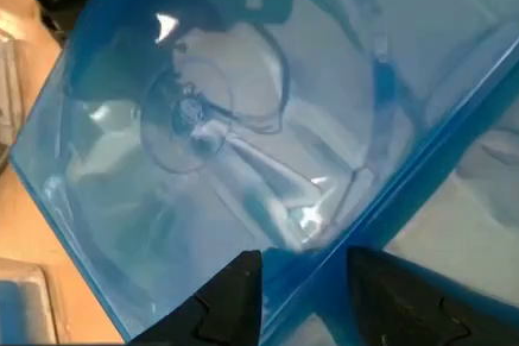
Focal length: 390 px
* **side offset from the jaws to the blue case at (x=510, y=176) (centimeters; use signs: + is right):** +5.6
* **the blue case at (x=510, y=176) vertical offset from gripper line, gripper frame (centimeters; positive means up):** +2.4
